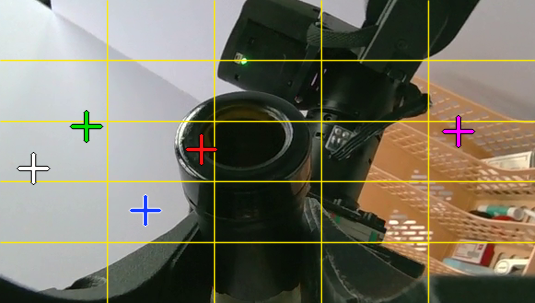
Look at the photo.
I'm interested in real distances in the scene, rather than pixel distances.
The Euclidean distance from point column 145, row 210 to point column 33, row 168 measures 20.7 centimeters.
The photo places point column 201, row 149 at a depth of 9.1 centimeters.
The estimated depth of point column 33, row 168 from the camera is 71.6 centimeters.
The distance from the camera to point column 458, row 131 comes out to 67.9 centimeters.
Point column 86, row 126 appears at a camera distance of 79.2 centimeters.
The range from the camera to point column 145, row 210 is 75.8 centimeters.
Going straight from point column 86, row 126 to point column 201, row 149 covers 78.2 centimeters.
